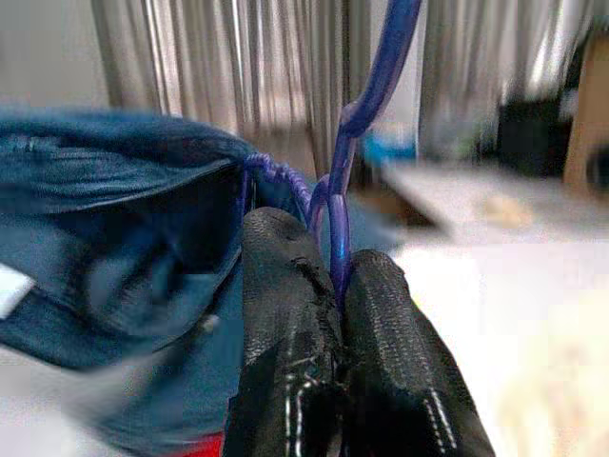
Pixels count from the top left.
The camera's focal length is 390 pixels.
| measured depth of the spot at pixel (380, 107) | 7 centimetres. |
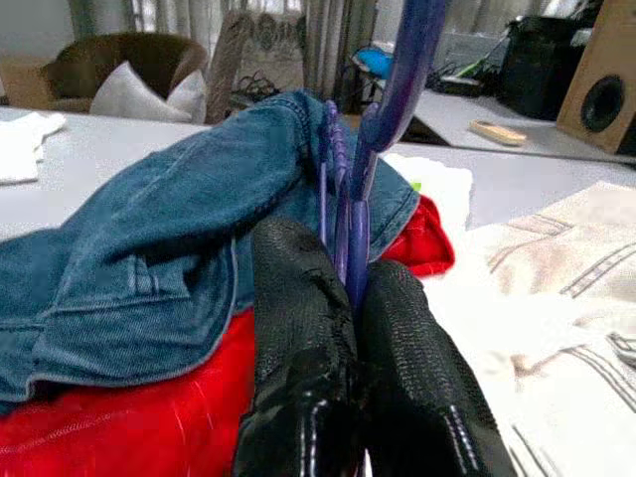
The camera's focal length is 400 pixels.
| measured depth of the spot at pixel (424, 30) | 5 centimetres. |
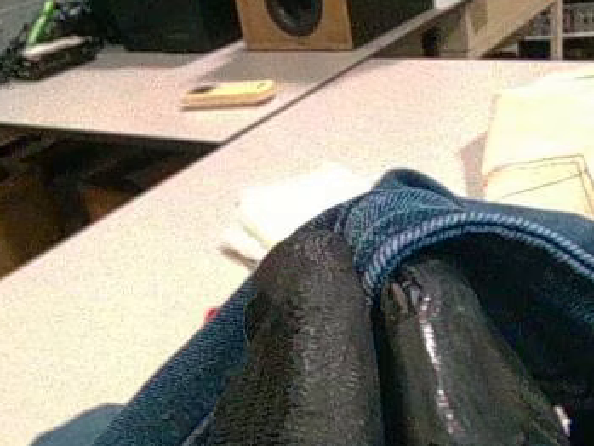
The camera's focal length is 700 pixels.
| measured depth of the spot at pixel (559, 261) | 9 centimetres. |
